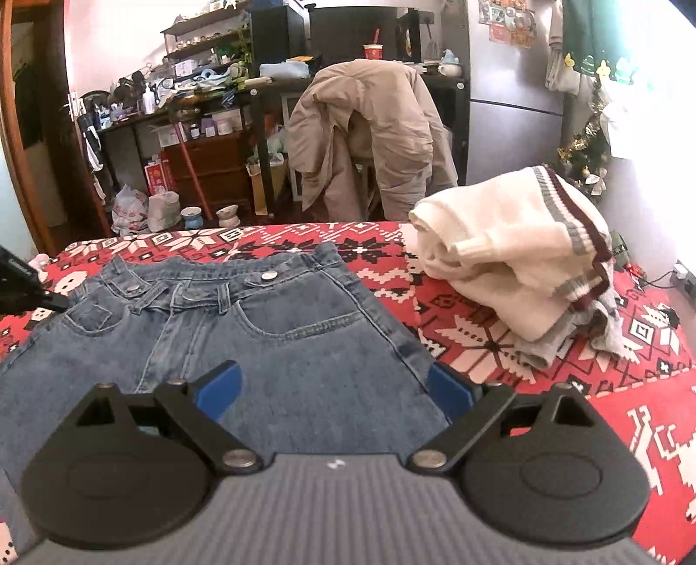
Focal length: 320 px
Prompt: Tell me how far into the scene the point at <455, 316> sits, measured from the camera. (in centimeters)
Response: 28.0 centimeters.

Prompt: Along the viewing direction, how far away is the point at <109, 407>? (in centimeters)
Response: 6.6 centimeters.

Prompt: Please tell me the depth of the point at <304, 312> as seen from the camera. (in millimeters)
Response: 285 millimeters.

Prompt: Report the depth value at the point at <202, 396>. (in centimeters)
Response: 8.7 centimeters.

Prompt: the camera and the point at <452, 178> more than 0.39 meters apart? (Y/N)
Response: Y.

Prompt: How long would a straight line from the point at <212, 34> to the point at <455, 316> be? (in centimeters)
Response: 213.8 centimeters.

